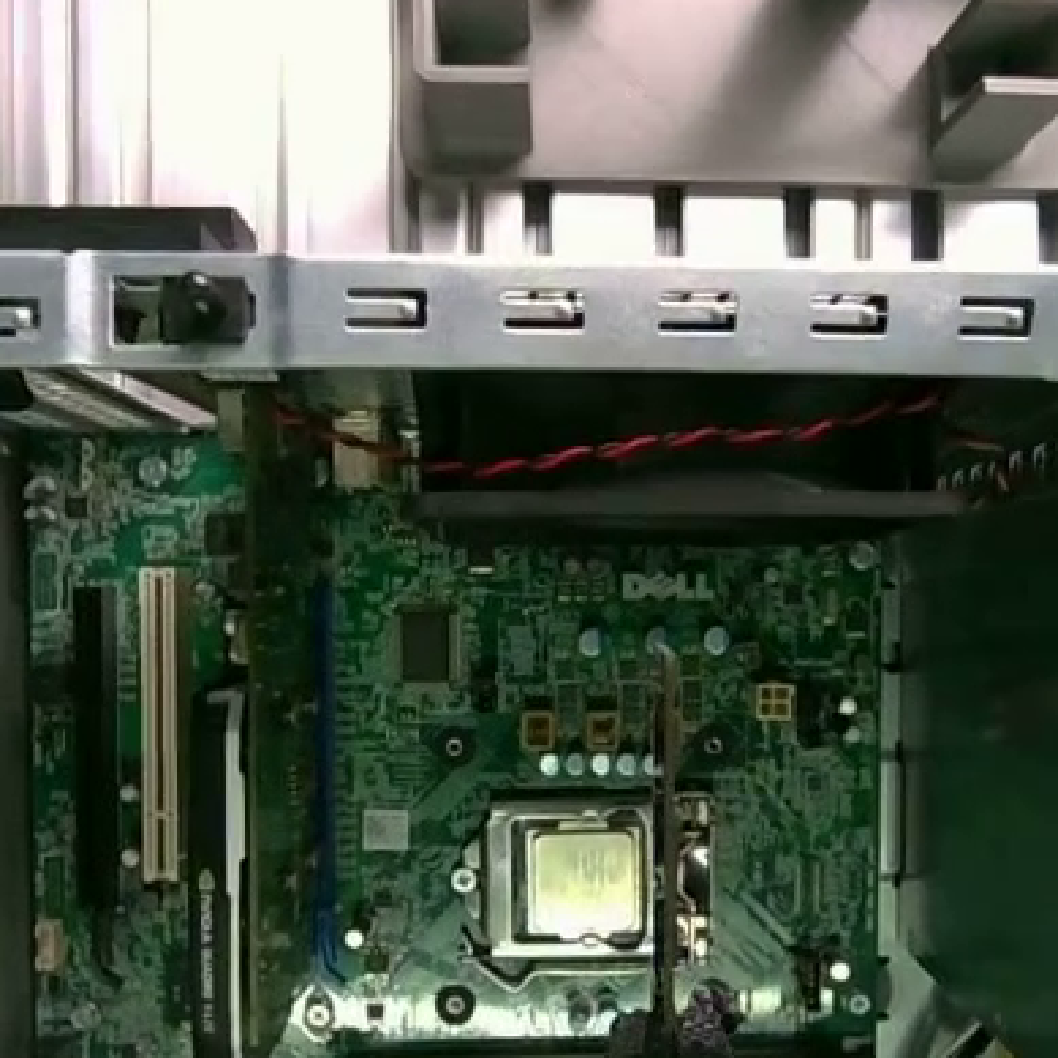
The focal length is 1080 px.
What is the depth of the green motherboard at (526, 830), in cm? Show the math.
Physical size ≈ 24.3 cm
Endpoints: (33, 830), (877, 830)
Apparent size = 877 − 33 = 844 px
Distance from the camera = focal length × physical size ÷ apparent size = 1080 × 24.3 ÷ 844 = 31.1 cm
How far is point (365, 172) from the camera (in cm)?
31.9
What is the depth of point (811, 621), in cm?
31.5
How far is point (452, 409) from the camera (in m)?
0.169
